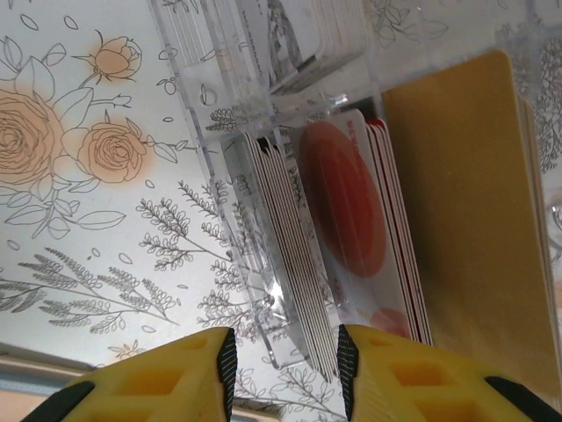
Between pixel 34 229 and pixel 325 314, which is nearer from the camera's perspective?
pixel 325 314

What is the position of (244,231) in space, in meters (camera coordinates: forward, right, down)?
(0.164, -0.019, 0.010)

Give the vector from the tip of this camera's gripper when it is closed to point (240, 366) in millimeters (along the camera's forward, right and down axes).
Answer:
(83, -24, 44)

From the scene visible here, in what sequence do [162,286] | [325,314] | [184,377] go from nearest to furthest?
[184,377], [325,314], [162,286]

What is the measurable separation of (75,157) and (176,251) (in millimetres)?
60

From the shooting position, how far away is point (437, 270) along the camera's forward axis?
0.324 feet

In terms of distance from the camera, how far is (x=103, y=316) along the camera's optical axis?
16.2cm

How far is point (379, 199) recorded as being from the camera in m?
0.089

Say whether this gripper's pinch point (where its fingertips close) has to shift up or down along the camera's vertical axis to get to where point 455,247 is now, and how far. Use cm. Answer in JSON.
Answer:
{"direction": "up", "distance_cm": 2.6}

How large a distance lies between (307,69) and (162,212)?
0.097 metres

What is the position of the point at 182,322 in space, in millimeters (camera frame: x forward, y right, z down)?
(168, -50, 55)

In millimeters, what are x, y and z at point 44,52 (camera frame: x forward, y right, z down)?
(140, -99, -65)

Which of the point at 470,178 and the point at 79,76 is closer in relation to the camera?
the point at 470,178

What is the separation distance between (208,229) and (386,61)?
11.4 centimetres

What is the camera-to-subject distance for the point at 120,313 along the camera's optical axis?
0.534 feet

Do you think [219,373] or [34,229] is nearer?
[219,373]

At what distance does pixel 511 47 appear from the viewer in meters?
0.166

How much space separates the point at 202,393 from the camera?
63 mm

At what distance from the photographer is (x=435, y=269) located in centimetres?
9.9

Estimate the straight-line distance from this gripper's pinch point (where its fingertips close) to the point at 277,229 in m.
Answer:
0.033

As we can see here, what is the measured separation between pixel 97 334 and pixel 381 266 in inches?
5.53

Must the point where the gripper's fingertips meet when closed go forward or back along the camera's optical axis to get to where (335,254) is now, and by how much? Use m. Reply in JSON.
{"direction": "forward", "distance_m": 0.038}

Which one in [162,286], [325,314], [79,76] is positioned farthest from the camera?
[162,286]

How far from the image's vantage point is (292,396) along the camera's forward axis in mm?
183

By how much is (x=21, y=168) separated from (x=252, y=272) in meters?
0.111

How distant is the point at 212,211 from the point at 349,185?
0.079 m

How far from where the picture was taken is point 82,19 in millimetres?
139
